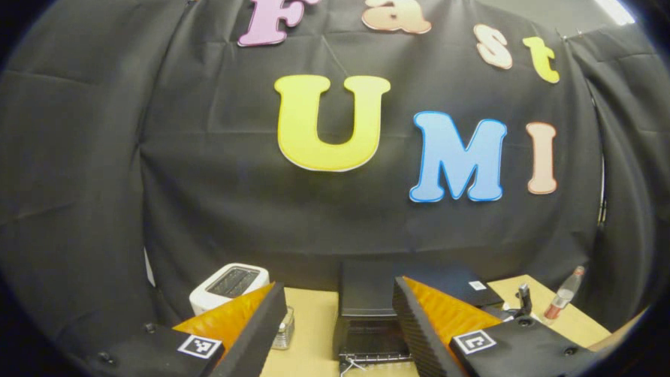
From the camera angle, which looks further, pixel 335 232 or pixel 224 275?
pixel 335 232

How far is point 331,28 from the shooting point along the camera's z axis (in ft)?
2.125

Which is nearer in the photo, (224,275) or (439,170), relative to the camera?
(224,275)

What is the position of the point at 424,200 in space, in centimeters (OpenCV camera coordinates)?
(27.7, 4.3, 70.4)

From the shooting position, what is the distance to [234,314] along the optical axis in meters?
0.101

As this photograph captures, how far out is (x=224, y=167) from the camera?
0.690 metres

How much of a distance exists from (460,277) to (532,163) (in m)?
0.592

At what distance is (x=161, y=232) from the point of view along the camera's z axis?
2.345 feet

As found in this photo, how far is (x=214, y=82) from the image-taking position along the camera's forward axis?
66.1 cm

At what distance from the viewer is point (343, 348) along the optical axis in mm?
401

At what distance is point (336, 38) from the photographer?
65.3 centimetres

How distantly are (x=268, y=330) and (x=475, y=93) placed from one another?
88.4cm

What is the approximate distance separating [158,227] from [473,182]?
112.9cm

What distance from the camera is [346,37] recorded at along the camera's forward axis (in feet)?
2.137

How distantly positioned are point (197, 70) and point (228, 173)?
0.453m

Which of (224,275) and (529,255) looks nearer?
(224,275)

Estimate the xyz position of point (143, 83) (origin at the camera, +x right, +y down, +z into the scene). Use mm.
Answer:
(-688, -417, 575)

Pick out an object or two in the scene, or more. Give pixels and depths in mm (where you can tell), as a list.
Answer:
- open oven [373,324]: 417 mm
- small bottle [565,292]
- white toaster [229,283]: 494 mm
